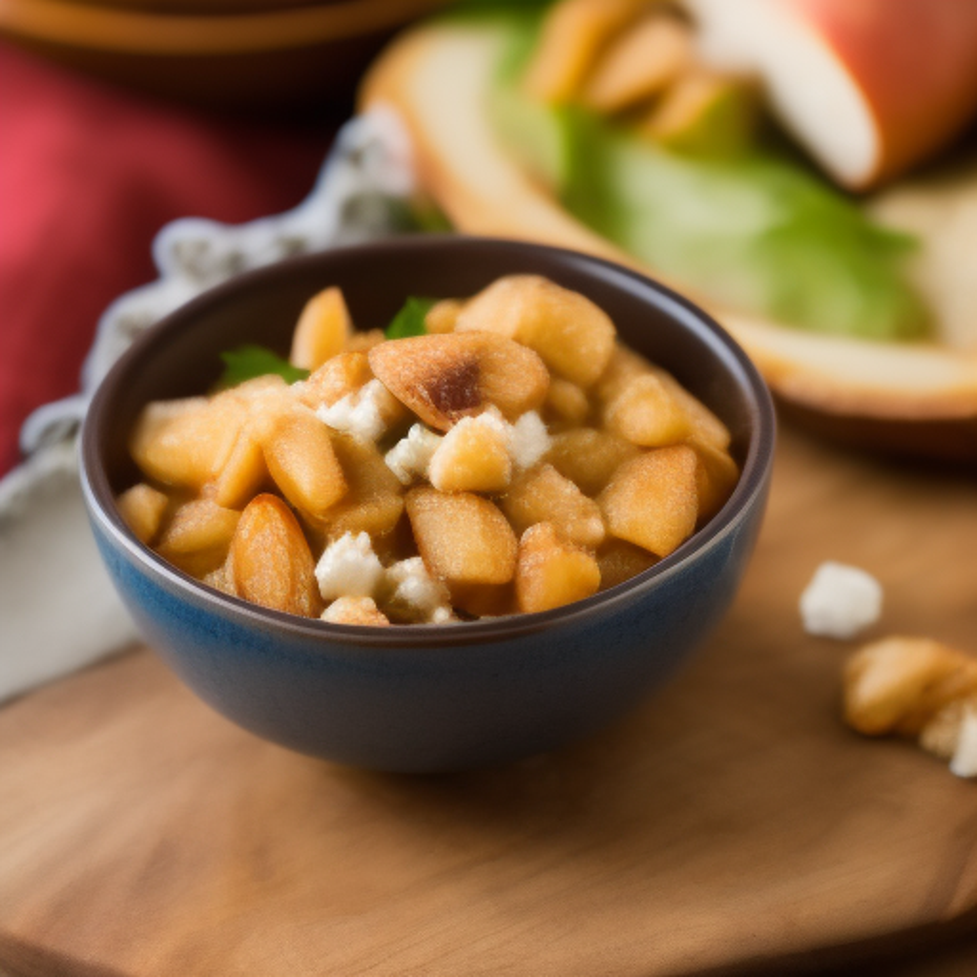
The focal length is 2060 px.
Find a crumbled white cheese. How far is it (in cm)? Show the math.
Position in the image: (840, 602)
Opposite edges: (802, 617), (880, 584)
Size in the image = √((880 - 802)² + (617 - 584)²) = 85 px
Real size ≈ 1.6 cm
Distance = focal length · real size / size in the image = 2060 · 1.6 / 85 = 38.8 cm
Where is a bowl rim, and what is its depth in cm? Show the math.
Position in the image: (436, 630)
Opposite edges: (81, 476), (773, 436)
Size in the image = √((773 - 81)² + (476 - 436)²) = 693 px
Real size ≈ 11.6 cm
Distance = focal length · real size / size in the image = 2060 · 11.6 / 693 = 34.5 cm
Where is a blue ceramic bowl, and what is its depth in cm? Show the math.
Position in the image: (460, 661)
Opposite edges: (94, 529), (752, 540)
Size in the image = √((752 - 94)² + (540 - 529)²) = 658 px
Real size ≈ 10.9 cm
Distance = focal length · real size / size in the image = 2060 · 10.9 / 658 = 34.1 cm
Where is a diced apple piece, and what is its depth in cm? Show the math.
Position in the image: (460, 376)
Opposite edges: (371, 367), (548, 382)
Size in the image = √((548 - 371)² + (382 - 367)²) = 178 px
Real size ≈ 3.0 cm
Distance = focal length · real size / size in the image = 2060 · 3.0 / 178 = 34.7 cm
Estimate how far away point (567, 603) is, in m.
0.330
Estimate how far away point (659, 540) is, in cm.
34.1
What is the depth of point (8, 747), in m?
0.380
